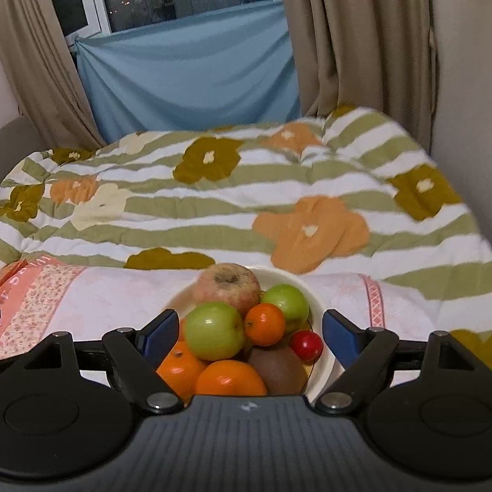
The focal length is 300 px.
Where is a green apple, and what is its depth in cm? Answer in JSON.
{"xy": [214, 330], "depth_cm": 24.3}
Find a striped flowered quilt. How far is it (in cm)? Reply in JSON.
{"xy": [335, 194], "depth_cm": 75.1}
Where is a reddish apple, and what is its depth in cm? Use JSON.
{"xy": [306, 343], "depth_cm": 26.8}
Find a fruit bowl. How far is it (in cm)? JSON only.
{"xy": [269, 276], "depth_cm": 34.4}
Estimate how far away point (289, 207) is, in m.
0.77
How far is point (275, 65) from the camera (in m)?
1.22
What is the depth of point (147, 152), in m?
1.13
